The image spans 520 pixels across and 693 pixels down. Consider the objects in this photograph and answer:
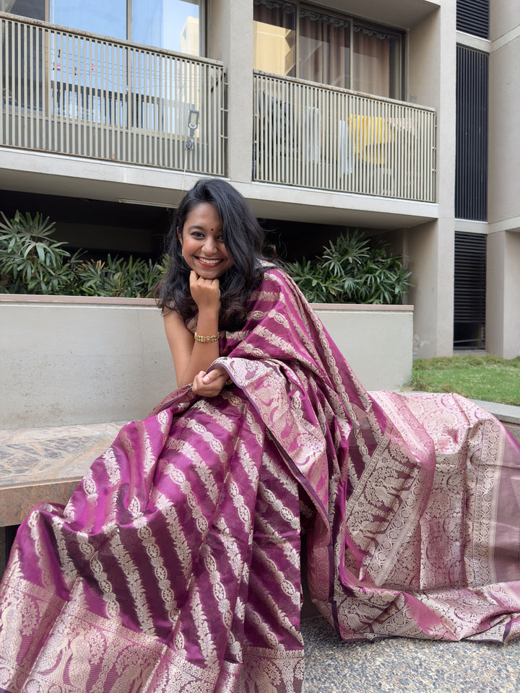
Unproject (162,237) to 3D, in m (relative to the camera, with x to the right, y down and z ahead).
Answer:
(-1.53, -1.71, 7.29)

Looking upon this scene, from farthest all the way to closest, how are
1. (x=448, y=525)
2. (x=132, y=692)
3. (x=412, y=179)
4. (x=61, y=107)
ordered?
(x=412, y=179)
(x=61, y=107)
(x=448, y=525)
(x=132, y=692)

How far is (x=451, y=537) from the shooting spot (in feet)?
5.58

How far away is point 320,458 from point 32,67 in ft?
16.6

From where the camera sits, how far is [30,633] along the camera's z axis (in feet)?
3.52

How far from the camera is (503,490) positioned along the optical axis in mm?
1716

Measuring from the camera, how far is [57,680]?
1.03m

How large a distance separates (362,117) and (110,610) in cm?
633

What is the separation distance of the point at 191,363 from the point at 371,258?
4.50m

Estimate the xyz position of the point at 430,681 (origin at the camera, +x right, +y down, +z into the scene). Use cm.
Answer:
(49, 97, 135)

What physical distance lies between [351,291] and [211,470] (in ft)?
12.6

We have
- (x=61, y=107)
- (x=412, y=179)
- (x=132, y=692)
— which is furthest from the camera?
(x=412, y=179)

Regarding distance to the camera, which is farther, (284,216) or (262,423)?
(284,216)

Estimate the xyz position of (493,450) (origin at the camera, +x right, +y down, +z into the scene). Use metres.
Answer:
(0.86, 0.38, 1.72)

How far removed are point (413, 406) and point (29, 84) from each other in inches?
192

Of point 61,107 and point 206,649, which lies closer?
point 206,649

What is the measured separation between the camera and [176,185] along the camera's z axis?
5.08m

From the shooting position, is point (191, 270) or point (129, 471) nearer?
point (129, 471)

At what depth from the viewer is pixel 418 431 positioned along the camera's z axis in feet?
5.83

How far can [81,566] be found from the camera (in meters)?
1.17

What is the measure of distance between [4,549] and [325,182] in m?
5.31

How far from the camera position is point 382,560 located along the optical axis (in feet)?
5.32

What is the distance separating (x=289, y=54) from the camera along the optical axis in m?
6.40
